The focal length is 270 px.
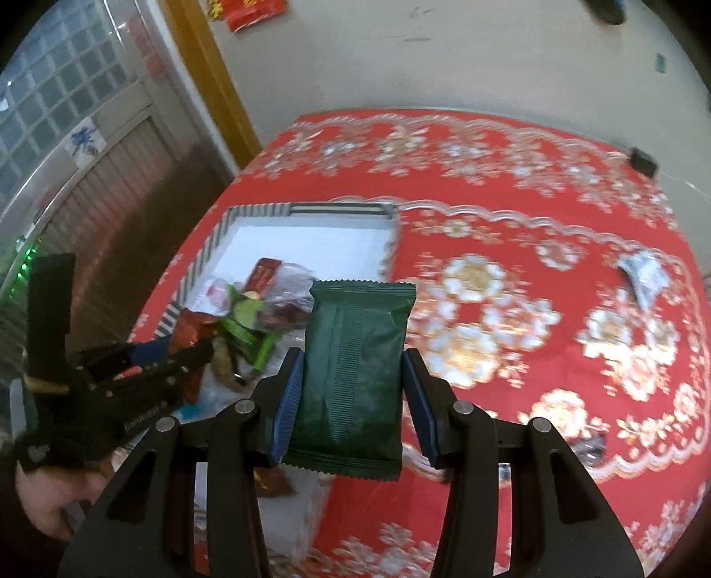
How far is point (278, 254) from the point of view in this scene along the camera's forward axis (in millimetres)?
304

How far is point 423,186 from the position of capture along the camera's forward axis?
32.2 cm

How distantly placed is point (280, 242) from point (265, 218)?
0.043 m

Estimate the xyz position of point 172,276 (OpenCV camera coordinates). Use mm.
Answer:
(-263, -21, 338)

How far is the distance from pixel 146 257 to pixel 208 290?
1.190ft

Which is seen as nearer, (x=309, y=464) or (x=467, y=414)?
(x=467, y=414)

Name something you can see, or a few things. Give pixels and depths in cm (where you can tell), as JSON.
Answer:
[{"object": "dark green packet", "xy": [353, 378], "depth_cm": 11.3}, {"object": "small black block", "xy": [643, 161]}, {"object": "silver sachet", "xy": [645, 274]}]

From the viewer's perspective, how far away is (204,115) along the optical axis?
0.497m

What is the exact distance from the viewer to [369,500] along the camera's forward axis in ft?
0.521

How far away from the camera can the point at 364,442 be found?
9.8 centimetres

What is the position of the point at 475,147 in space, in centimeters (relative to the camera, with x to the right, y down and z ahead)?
(19.1, -22.2, 35.4)

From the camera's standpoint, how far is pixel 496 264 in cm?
24.2

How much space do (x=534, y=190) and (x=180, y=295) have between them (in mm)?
457

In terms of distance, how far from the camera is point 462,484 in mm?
47

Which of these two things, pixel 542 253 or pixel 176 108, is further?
pixel 176 108

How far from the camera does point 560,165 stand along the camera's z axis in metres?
0.304

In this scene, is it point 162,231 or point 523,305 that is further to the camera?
point 162,231

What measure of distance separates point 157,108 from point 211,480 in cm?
68.6
